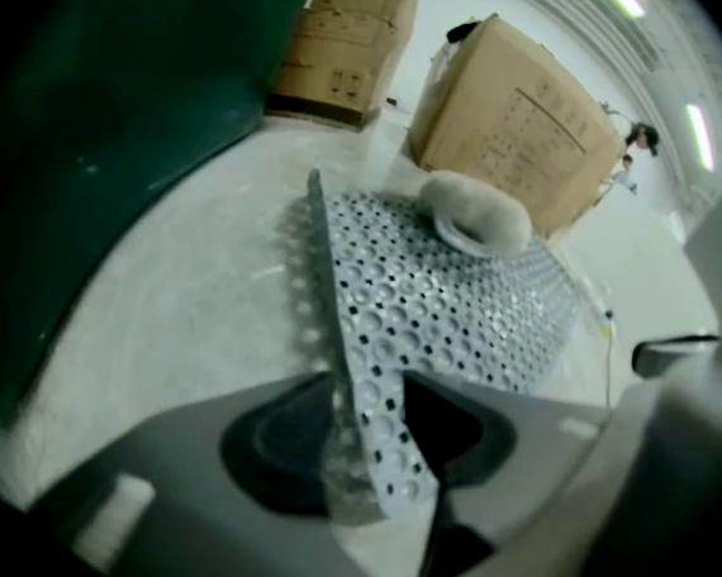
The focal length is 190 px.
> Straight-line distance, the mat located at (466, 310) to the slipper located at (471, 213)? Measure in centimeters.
12.5 cm.
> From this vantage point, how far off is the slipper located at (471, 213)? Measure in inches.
8.4 in.
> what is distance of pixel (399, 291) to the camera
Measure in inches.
7.7 in.
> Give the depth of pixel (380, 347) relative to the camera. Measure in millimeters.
159 mm.
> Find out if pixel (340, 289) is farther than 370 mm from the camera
No.
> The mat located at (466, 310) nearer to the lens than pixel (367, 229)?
Yes.
